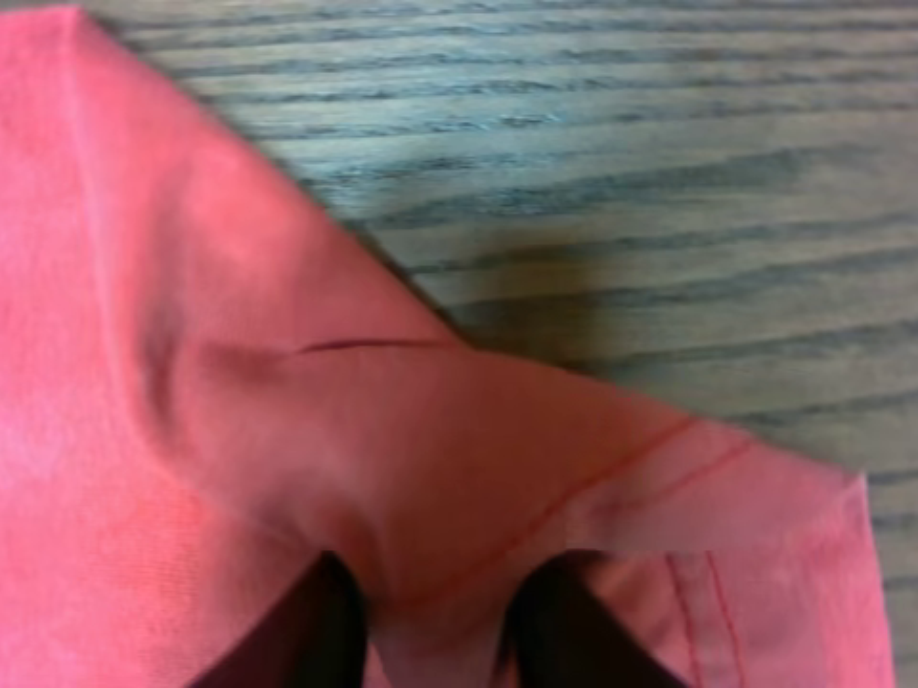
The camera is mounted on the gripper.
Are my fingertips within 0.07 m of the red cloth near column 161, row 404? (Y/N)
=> Y
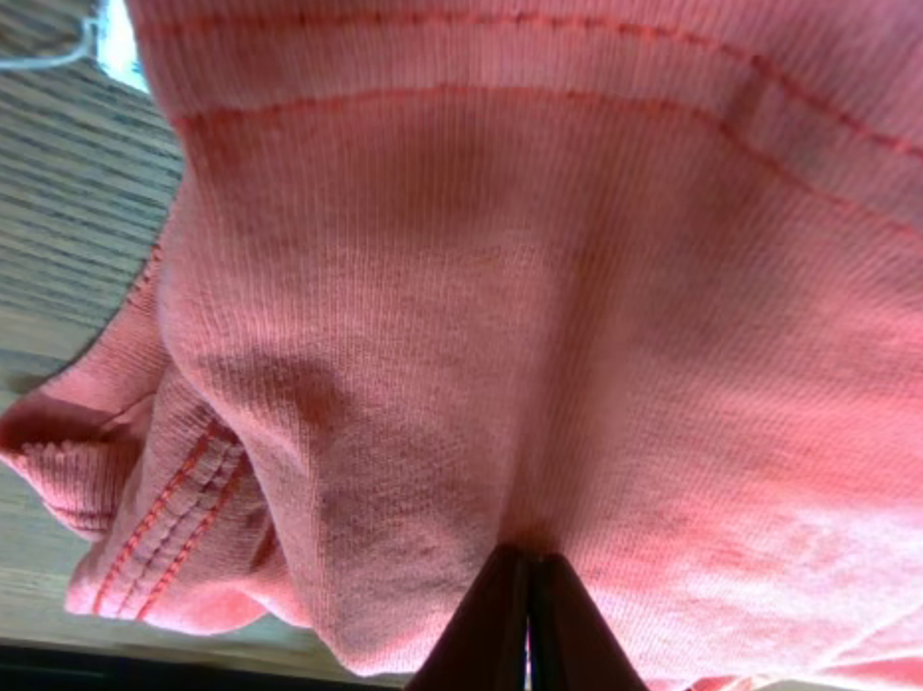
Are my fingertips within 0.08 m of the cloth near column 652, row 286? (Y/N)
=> Y
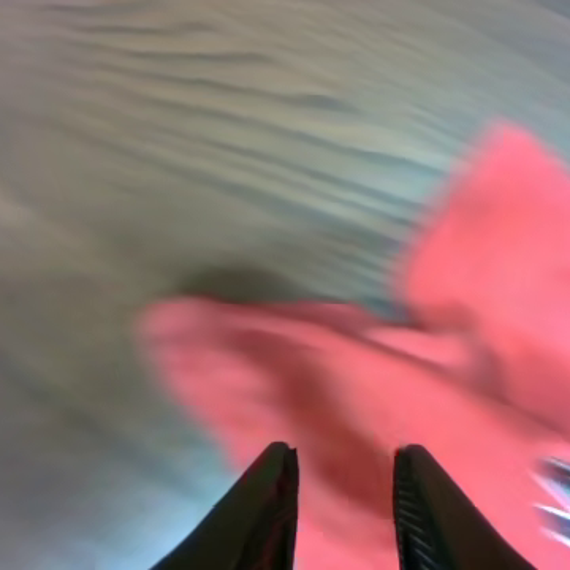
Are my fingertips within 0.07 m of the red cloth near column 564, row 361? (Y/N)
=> N
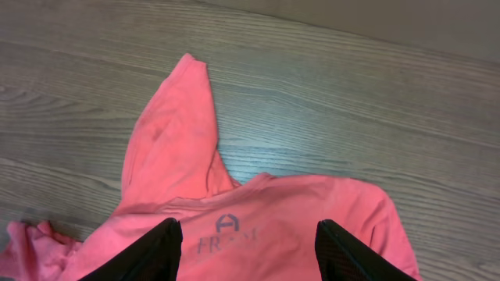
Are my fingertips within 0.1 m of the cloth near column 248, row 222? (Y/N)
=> N
